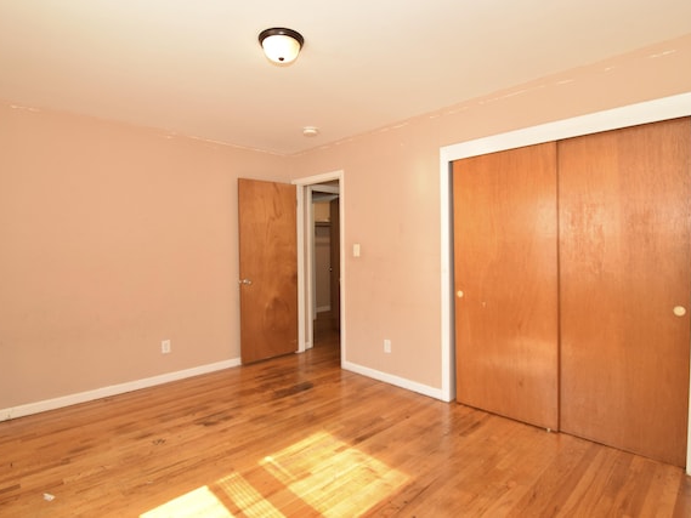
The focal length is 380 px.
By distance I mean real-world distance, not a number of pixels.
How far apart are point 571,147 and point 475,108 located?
2.48 feet

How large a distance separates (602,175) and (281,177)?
128 inches

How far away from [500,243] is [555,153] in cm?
70

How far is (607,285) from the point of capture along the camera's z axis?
2.45 metres

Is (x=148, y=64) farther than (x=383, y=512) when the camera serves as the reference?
Yes

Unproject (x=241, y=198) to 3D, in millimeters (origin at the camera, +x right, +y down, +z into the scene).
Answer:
(-1150, -666, 4107)

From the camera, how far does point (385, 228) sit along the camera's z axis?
3613 millimetres

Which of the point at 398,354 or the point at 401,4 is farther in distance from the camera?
the point at 398,354

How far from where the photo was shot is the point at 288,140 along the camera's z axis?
13.1 ft

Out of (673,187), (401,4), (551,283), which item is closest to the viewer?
(401,4)

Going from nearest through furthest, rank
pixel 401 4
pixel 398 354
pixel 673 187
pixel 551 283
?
pixel 401 4
pixel 673 187
pixel 551 283
pixel 398 354

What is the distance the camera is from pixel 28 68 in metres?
2.31

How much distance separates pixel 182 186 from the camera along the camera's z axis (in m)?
3.73

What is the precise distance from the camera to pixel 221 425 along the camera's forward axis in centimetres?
276

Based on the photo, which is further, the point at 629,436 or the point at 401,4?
the point at 629,436

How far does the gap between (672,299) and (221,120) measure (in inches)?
137

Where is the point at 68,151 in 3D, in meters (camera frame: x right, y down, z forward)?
(-2.31, -0.90, 3.07)

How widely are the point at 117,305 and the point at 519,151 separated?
11.7ft

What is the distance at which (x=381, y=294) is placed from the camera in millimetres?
3669

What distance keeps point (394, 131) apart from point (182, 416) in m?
3.01

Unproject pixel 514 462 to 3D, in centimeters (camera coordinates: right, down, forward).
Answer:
(101, 122, 230)

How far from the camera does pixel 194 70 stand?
7.83 ft

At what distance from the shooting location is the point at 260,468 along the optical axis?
7.30 ft
